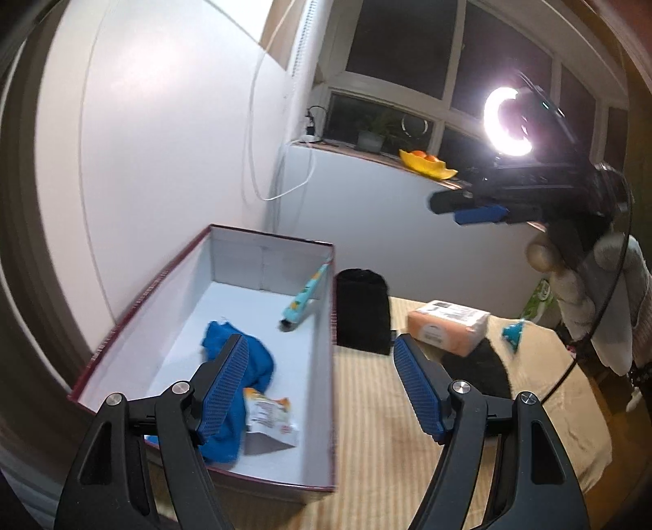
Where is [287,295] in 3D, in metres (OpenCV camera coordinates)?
(-0.055, 0.038, 0.403)

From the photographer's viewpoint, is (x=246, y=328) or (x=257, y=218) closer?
(x=246, y=328)

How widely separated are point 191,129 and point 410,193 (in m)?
0.634

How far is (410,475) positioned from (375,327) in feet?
0.690

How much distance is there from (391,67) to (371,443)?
160.0 centimetres

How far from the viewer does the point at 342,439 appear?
0.216 metres

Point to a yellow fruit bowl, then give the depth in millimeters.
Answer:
(426, 163), 674 millimeters

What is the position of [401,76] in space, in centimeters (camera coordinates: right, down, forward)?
(45.5, -110.7, 105.0)

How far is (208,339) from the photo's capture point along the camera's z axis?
245 mm

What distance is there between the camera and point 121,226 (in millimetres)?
155

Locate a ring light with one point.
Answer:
(505,122)

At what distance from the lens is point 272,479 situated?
164mm

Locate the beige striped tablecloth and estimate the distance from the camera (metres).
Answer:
(375,428), 0.230 metres

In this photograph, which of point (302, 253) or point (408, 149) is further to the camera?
point (408, 149)

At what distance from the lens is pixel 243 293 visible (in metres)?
0.384

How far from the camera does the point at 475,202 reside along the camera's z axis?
157mm

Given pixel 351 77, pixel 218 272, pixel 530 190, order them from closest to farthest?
1. pixel 530 190
2. pixel 218 272
3. pixel 351 77

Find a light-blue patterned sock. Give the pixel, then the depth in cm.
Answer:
[304,299], 32.8 cm

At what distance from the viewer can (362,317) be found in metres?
0.359

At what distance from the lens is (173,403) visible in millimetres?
64

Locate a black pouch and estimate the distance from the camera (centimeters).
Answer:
(363, 310), 37.0 centimeters

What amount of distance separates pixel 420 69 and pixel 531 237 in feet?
3.607

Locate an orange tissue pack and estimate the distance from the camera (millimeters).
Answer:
[448,326], 302 millimeters
